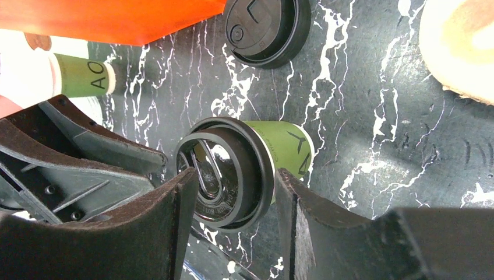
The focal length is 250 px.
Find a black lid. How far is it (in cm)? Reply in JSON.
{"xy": [268, 23], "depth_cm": 22.8}
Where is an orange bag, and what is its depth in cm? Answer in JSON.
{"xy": [119, 21], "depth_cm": 29.8}
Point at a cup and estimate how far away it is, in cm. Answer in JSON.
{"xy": [235, 150], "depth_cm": 16.5}
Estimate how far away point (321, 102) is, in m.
0.248
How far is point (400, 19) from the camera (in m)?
0.198
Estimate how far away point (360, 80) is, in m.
0.223
